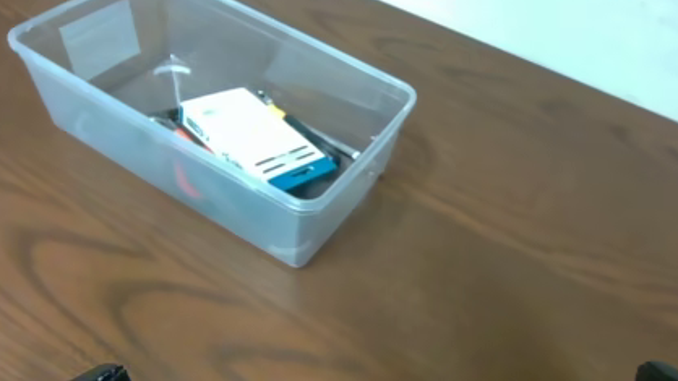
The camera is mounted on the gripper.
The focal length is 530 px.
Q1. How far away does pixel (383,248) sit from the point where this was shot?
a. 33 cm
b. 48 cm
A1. b

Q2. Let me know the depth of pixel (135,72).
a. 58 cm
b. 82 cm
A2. a

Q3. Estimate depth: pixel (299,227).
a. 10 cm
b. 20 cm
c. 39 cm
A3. c

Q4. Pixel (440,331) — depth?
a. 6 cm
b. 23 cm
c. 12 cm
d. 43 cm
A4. d

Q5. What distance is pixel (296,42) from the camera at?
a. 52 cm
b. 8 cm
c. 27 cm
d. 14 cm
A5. a

